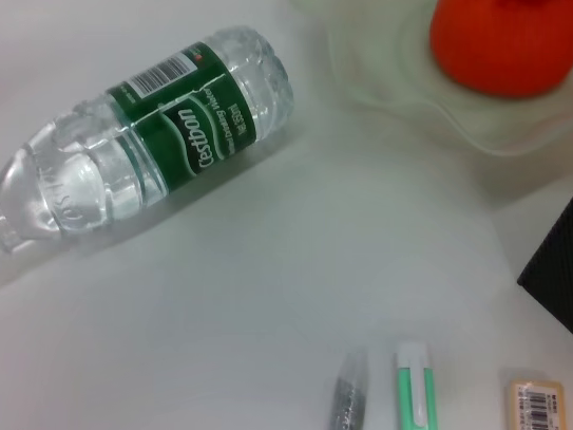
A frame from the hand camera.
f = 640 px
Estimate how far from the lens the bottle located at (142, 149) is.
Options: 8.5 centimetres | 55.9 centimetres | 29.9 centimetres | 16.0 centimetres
29.9 centimetres
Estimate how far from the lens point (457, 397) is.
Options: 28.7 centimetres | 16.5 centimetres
28.7 centimetres
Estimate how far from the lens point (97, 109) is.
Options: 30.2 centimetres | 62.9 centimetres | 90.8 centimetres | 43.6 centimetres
30.2 centimetres
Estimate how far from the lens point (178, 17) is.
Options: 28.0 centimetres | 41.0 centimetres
41.0 centimetres
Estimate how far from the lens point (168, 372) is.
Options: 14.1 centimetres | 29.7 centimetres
29.7 centimetres
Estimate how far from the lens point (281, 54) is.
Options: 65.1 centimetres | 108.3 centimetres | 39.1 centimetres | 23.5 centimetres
39.1 centimetres
